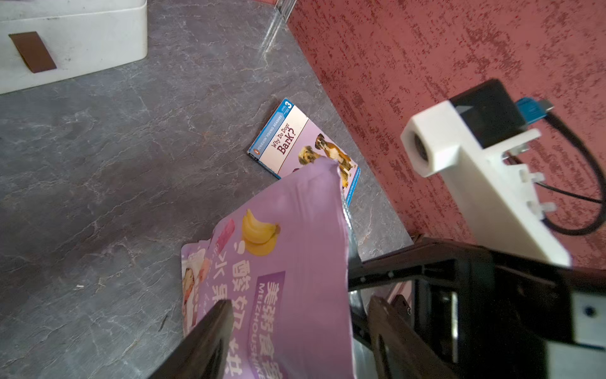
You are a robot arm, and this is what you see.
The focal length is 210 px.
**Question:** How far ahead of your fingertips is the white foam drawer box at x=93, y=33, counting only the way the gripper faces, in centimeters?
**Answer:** 23.7 centimeters more.

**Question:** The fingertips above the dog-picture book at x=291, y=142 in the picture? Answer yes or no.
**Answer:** No.

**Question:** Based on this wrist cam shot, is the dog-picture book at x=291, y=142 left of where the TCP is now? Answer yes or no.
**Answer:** Yes.

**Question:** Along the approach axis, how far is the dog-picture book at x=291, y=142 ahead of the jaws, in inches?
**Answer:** It's 13.8 inches.

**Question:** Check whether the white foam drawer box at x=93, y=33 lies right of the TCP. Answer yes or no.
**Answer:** No.

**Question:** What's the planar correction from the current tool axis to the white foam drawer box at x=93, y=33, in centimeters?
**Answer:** It's 24.3 centimeters to the left and 12.7 centimeters up in the gripper's frame.

